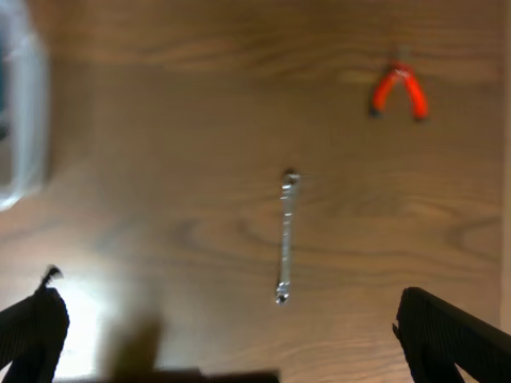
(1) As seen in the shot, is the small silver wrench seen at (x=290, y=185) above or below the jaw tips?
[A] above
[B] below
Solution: A
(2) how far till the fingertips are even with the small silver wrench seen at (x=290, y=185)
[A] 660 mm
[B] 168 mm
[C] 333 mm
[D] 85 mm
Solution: C
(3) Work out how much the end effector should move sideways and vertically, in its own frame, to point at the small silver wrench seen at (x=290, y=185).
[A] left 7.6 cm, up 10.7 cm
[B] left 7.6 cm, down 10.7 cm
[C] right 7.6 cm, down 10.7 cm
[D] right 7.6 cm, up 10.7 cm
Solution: C
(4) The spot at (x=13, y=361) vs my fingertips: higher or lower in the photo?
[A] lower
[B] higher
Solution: A
